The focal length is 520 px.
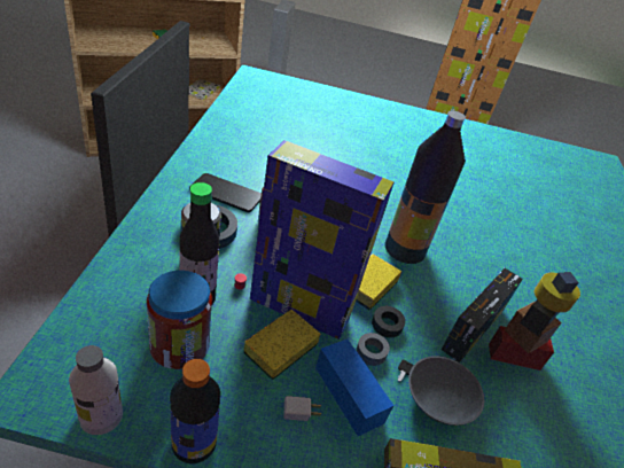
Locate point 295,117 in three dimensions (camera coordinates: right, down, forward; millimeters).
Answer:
(-45, -319, 1417)

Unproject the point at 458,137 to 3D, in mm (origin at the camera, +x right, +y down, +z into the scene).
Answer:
(250, -166, 881)

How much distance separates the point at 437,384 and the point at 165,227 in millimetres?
576

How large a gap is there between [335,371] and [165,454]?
25.6 centimetres

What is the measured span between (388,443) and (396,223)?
0.434 meters

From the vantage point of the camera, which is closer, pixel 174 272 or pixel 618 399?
pixel 174 272

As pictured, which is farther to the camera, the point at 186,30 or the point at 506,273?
the point at 186,30

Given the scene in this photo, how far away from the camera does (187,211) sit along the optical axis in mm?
861

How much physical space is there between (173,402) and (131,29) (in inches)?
96.23

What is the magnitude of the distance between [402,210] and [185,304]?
0.466 metres

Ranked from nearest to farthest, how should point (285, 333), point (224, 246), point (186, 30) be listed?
point (285, 333) < point (224, 246) < point (186, 30)

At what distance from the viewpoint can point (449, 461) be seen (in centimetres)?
69.5

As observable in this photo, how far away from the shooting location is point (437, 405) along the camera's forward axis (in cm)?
79.5

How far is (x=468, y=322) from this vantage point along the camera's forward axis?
819mm

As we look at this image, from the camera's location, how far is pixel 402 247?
1018 mm

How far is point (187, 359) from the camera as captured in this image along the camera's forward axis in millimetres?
758

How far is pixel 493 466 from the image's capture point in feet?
2.298

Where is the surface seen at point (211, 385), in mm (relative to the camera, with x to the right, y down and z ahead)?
(-118, 178, 605)

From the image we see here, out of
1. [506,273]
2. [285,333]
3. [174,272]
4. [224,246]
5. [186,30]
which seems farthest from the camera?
[186,30]

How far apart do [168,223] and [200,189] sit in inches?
12.13

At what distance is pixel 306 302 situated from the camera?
0.844 m

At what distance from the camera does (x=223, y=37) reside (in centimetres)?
270.7
